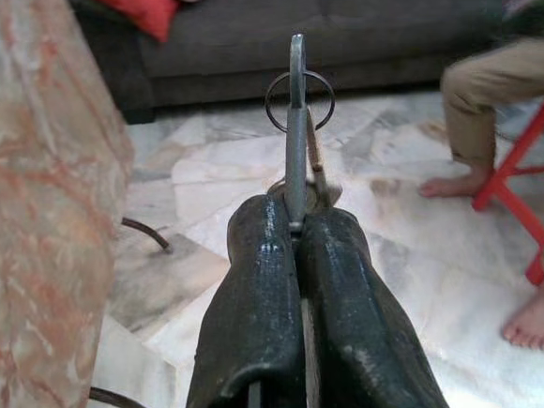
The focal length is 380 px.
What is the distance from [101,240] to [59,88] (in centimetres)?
29.8

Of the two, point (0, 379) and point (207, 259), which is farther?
point (207, 259)

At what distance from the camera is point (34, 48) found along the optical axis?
2.113ft

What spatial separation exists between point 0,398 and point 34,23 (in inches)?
23.05

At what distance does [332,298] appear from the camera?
0.063m

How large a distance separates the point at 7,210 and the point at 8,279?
9.1 cm

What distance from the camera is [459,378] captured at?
81.8 centimetres

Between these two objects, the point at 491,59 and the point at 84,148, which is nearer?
the point at 84,148

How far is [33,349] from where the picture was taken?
514mm

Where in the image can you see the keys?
(296, 122)

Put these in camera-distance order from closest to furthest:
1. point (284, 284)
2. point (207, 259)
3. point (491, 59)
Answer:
point (284, 284)
point (491, 59)
point (207, 259)

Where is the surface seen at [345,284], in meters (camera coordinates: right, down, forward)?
(0.012, 0.014, 0.065)

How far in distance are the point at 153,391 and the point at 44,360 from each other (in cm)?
35.9

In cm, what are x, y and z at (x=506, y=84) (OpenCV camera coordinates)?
(53.8, -27.4, 89.9)

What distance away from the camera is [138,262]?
3.555 feet

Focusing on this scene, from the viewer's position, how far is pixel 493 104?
3.105 ft

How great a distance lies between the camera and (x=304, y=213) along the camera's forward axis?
9.4 centimetres

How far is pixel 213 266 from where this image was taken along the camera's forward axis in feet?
3.483
